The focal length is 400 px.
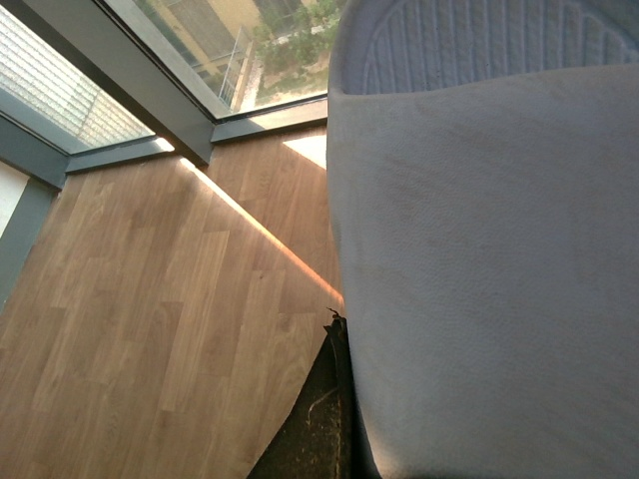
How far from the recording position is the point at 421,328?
2.66 inches

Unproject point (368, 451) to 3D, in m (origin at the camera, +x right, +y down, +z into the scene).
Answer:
(0.009, 0.035, 0.068)

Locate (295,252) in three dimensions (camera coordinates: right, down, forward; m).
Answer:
(-0.056, 0.018, 0.933)

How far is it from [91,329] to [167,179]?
515 mm

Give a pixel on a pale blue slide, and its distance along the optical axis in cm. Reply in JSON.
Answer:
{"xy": [479, 250], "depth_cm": 6.7}

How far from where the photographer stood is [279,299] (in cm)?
88.8

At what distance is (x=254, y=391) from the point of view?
81.0 cm

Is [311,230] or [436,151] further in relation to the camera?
[311,230]

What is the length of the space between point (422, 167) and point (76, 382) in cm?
124.3

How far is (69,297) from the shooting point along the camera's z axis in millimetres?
1235

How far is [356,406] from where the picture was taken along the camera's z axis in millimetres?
69

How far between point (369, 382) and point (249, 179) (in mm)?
1101

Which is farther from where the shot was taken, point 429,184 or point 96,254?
point 96,254

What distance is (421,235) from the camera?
0.069 metres

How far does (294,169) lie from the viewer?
3.524ft

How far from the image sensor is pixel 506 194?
68 millimetres

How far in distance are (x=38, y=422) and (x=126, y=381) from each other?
0.298 meters

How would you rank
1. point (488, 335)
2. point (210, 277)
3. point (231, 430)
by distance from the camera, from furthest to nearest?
point (210, 277) → point (231, 430) → point (488, 335)
